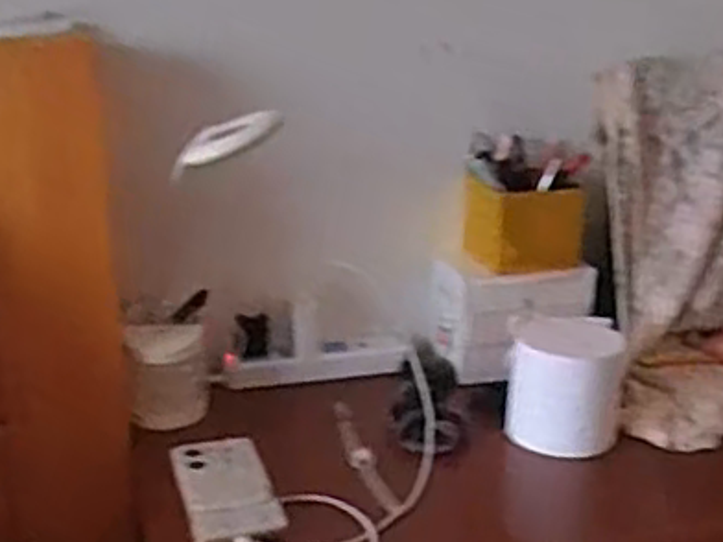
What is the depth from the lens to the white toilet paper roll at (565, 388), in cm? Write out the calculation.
Opposite edges: (565, 317), (565, 458)
True size parallel to the image plane ≈ 13.8 cm
Apparent size = 458 − 317 = 141 px
Focal length ≈ 1100 px
Depth = focal length × true size ÷ apparent size = 1100 × 13.8 ÷ 141 = 107.7 cm
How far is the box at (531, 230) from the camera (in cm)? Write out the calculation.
Opposite edges: (462, 224), (584, 224)
True size parallel to the image plane ≈ 13.5 cm
Apparent size = 584 − 462 = 122 px
Depth = focal length × true size ÷ apparent size = 1100 × 13.5 ÷ 122 = 121.7 cm
